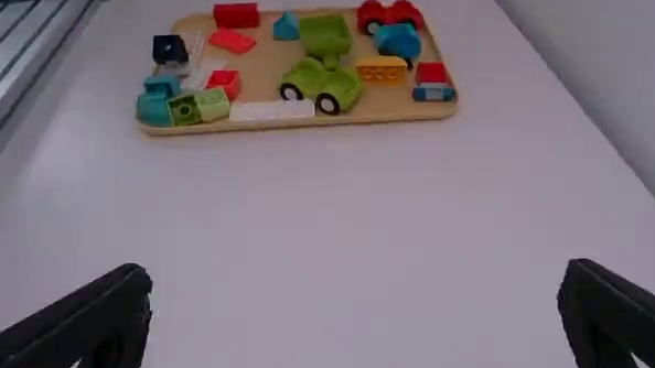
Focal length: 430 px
how far is the green car located at column 336, row 89 away from the gripper tips
Measure in inches.
=> around 16.2 inches
